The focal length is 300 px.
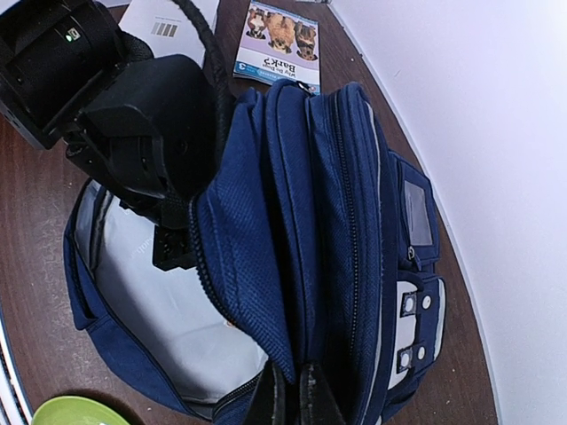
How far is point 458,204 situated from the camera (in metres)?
0.496

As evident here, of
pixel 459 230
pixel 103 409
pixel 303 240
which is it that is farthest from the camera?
pixel 459 230

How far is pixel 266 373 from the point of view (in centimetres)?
8.0

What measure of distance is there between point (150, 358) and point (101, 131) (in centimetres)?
22.3

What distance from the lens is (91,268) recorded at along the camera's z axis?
27.9 centimetres

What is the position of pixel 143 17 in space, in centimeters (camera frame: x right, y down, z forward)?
(-23.4, -32.2, 38.9)

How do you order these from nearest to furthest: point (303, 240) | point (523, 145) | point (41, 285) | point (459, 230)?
1. point (303, 240)
2. point (41, 285)
3. point (523, 145)
4. point (459, 230)

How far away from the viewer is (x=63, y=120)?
122 millimetres

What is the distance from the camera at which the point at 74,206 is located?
0.934ft

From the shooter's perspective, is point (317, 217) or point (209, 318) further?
point (209, 318)

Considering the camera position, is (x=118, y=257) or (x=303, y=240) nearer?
(x=303, y=240)

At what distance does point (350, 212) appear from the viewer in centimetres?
9.9

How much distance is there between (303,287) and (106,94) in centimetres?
11.8

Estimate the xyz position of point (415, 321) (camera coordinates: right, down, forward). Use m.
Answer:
(0.057, 0.048, 0.117)

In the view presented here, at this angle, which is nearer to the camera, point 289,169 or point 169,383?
point 289,169

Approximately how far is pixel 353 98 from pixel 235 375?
298mm

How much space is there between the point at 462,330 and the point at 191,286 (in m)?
0.467

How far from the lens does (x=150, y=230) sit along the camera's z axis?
12.56 inches

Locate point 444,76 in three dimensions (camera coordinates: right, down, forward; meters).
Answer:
(0.286, -0.243, 0.447)

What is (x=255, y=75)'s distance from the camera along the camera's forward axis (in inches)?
17.78

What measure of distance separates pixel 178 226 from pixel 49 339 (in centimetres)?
24.4

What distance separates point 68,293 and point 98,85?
23.4cm

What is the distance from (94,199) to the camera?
0.971 ft
